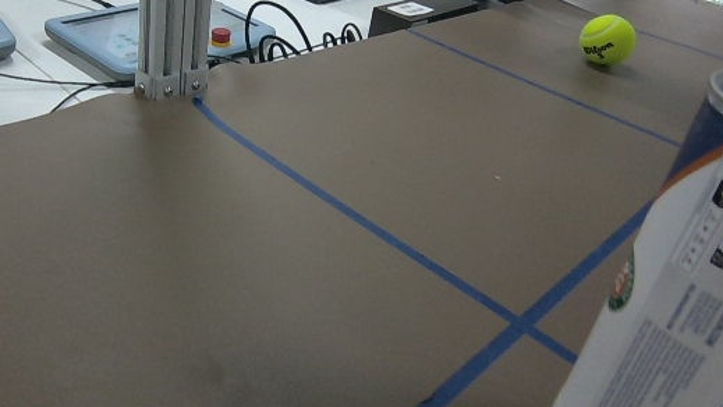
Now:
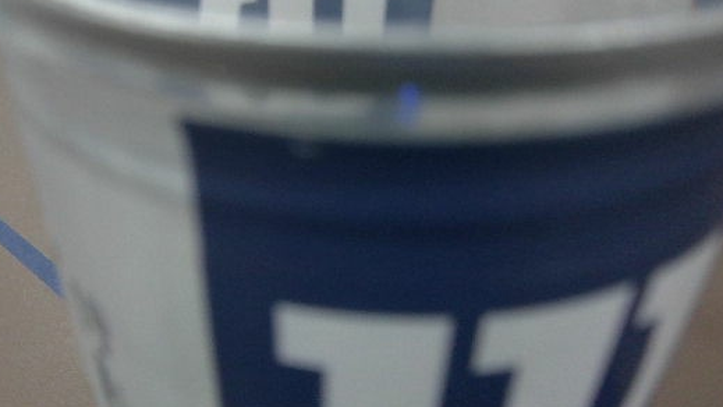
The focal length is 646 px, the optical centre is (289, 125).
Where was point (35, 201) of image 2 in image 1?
[346, 188]
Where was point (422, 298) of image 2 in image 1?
out of view
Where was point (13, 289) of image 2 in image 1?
[361, 240]
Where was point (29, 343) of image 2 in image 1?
[388, 273]
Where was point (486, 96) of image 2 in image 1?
out of view
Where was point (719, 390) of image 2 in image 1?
out of view
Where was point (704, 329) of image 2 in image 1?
out of view
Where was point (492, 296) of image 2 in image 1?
out of view
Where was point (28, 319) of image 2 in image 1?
[380, 259]
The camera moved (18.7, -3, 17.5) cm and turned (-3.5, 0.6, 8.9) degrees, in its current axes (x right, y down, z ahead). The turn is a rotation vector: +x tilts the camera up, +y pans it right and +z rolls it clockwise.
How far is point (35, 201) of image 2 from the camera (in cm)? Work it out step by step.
Match in image 1: (346, 188)
Lens distortion: small
Without the rotation = (346, 188) rotated by (3.5, -0.6, -8.9) degrees = (345, 139)
Parallax in x = 345 − 35 = 310 px
Pixels from centre = 345 − 289 = 56 px
Depth = (focal length × move right − pixels from centre × move ahead) ÷ parallax = (646 × 18.7 − 56 × 17.5) ÷ 310 = (12080.2 − 980) ÷ 310 = 11100.2 ÷ 310 = 35.8 cm
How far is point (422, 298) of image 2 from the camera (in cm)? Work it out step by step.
Match in image 1: out of view, so can't triangulate
Estimated depth ≈ 9.4 cm
